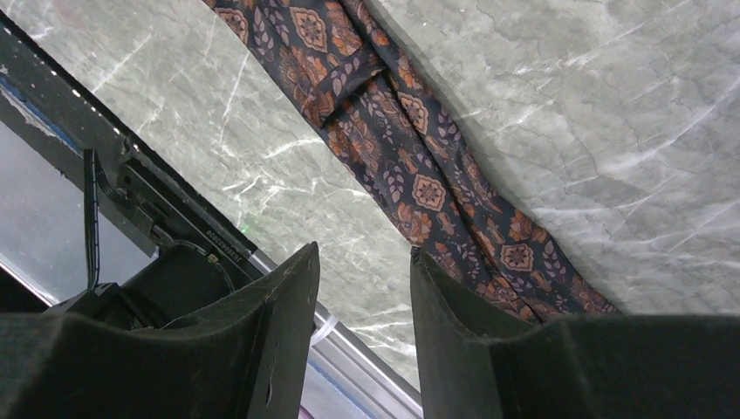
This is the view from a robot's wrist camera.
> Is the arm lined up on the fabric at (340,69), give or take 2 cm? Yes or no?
no
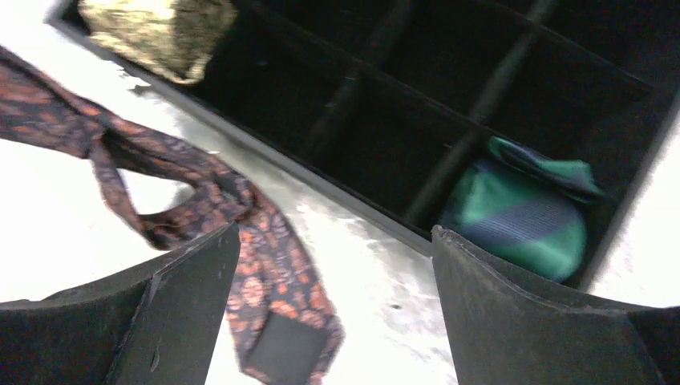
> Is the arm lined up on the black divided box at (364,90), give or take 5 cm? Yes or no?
yes
